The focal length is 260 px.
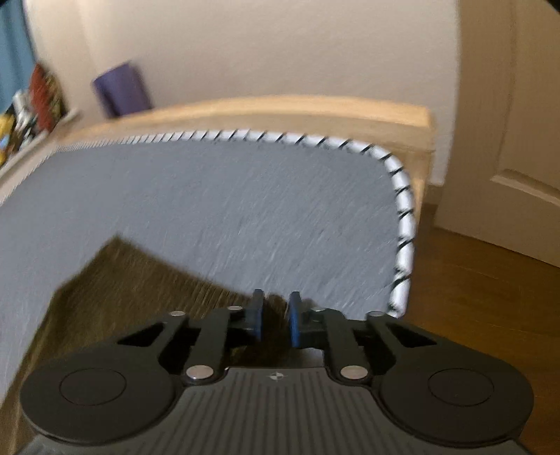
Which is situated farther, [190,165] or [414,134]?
[190,165]

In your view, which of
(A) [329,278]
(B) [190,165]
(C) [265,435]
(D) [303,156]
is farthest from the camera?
(B) [190,165]

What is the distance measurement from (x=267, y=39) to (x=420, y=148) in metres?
0.624

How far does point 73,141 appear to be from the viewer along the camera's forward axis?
0.831 metres

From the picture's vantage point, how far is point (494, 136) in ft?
1.425

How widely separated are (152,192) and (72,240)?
167 mm

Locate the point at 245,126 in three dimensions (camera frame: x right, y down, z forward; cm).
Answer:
(-5.3, -18.0, 39.4)

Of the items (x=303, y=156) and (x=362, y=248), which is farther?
(x=303, y=156)

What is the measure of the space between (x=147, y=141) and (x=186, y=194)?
1.133 feet

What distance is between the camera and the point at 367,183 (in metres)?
0.255

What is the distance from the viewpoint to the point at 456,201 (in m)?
0.607

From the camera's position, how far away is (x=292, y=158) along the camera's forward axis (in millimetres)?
318

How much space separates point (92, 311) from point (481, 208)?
850 millimetres

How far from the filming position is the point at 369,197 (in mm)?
241

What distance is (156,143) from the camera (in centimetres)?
52.0

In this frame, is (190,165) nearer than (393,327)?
No

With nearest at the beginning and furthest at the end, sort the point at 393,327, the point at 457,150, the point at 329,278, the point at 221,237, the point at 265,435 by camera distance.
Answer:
the point at 265,435 < the point at 393,327 < the point at 329,278 < the point at 221,237 < the point at 457,150

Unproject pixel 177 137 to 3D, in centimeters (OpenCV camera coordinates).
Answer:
(-20.8, -21.1, 49.0)

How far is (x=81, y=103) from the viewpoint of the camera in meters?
0.954

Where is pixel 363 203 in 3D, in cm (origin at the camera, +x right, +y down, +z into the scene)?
(8.0, -3.3, 23.7)

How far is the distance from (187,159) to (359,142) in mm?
272

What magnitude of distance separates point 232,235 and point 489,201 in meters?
0.696

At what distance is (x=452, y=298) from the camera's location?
54.0 centimetres
